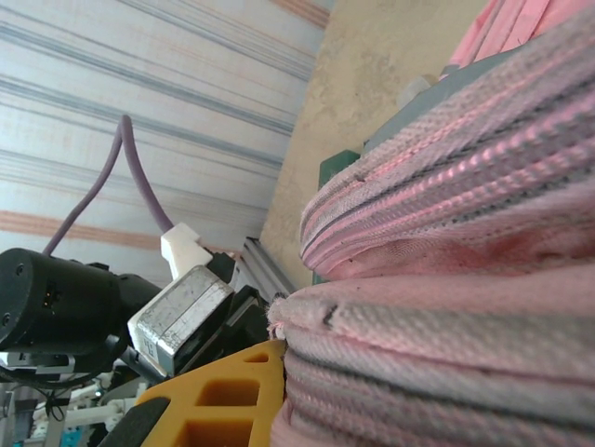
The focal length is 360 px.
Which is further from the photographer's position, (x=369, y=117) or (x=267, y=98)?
(x=267, y=98)

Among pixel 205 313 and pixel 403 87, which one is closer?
pixel 205 313

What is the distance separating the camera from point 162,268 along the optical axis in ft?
2.545

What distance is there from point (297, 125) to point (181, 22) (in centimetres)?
26.8

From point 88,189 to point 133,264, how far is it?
17.4 centimetres

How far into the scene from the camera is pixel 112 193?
68.2 centimetres

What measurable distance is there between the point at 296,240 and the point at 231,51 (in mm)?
374

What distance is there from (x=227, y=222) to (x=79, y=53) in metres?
0.400

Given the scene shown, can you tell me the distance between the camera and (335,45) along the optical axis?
2.049 feet

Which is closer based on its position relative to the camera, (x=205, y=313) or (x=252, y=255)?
(x=205, y=313)

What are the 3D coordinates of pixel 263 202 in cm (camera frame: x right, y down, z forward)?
(-8.0, -4.4, 81.3)

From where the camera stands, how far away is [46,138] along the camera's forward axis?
0.611 metres

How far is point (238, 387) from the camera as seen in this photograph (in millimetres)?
72

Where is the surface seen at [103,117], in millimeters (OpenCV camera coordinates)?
(-344, -184, 634)

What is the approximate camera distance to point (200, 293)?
16.9 centimetres

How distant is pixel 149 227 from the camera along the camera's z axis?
0.733 m

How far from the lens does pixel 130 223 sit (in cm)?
71.7
